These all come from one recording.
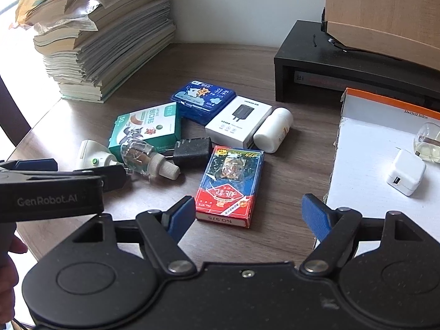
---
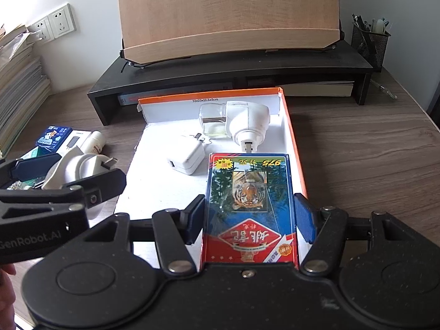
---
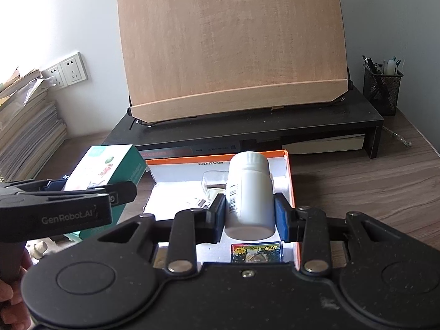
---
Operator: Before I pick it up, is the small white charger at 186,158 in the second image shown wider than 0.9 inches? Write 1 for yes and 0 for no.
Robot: 1
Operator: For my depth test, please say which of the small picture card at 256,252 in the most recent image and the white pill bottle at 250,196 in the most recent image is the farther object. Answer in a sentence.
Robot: It's the small picture card.
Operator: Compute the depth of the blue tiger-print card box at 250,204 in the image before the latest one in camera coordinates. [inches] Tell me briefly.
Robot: 5.2 inches or so.
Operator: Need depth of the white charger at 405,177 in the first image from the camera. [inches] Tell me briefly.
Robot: 8.1 inches from the camera.
